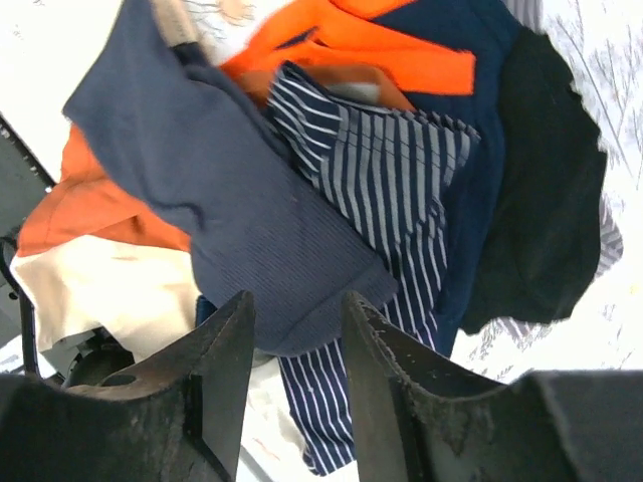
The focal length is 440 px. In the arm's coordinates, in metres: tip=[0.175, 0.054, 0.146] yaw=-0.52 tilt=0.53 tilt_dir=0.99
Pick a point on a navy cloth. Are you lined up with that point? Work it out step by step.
Navy cloth: pixel (169, 121)
Where the gripper would land: (293, 231)
Offset right in the image ≈ -0.059 m
Offset up in the image ≈ 0.054 m
Image right, in the arm's axes = (cos(yaw), sin(yaw)) = (cos(-0.52), sin(-0.52)) = (0.868, -0.497)
Image up, in the arm's axes = (-sin(yaw), cos(yaw)) = (0.497, 0.868)
Move = offset right × image right + offset up × image up = -0.059 × (0.868, -0.497) + 0.054 × (0.497, 0.868) = (-0.024, 0.076) m
New position = tip + move = (0.175, 0.054) + (-0.024, 0.076) = (0.151, 0.130) m
Length of the move = √((-0.024)² + 0.076²) = 0.080 m
Lined up (within 0.02 m)? 0.080 ≥ 0.02, so no
